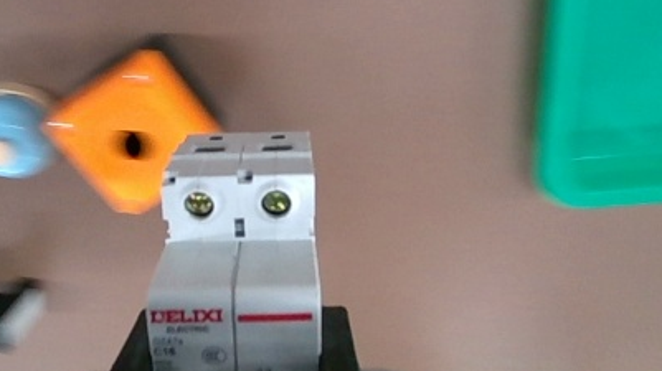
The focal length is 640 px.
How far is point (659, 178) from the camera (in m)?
0.454
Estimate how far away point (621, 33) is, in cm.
42.6
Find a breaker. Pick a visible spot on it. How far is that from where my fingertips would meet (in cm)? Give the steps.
Where the fingertips would meet: at (242, 340), depth ≈ 16.4 cm
Breaker: at (235, 294), depth ≈ 13.5 cm
Forward = object depth - fingertip depth = 13.5 - 16.4 = -2.9 cm
Right of the fingertips ≈ 0.0 cm
Down from the fingertips ≈ -2.0 cm
Distance = sqrt(forward^2 + right^2 + down^2) = sqrt((-2.9)^2 + 0.0^2 + (-2.0)^2) = 3.5 cm
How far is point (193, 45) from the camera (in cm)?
42.7
